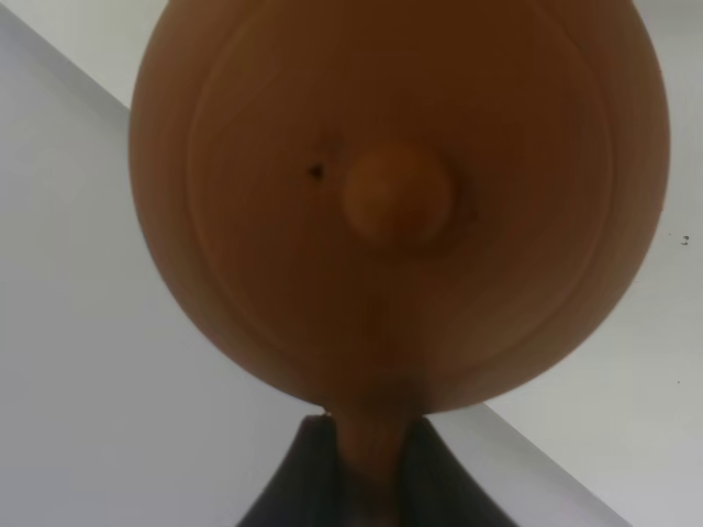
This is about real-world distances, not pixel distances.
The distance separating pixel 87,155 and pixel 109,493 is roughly 20.5cm.
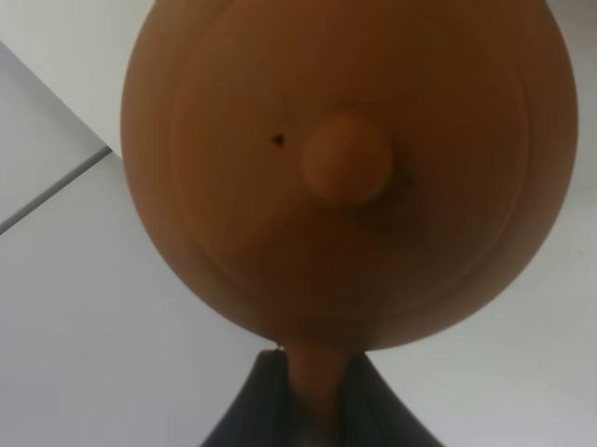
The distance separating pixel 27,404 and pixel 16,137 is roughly 13.4cm.
